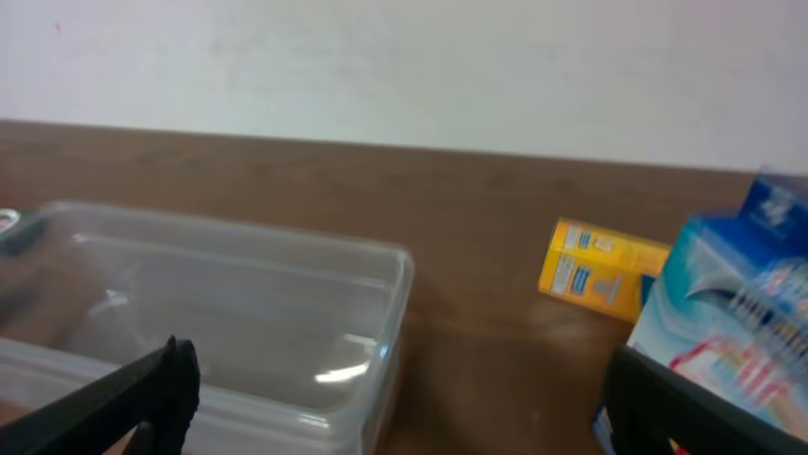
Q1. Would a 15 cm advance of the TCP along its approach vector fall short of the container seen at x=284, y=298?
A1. yes

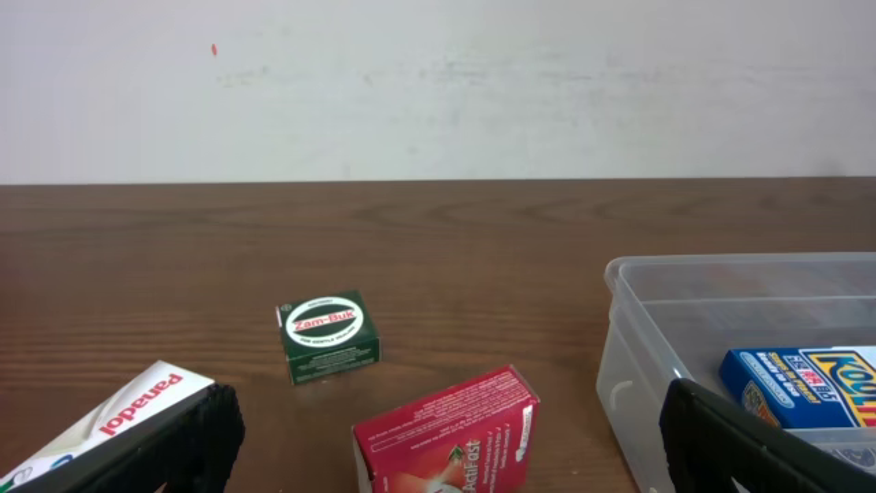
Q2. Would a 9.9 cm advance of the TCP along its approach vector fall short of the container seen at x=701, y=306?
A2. yes

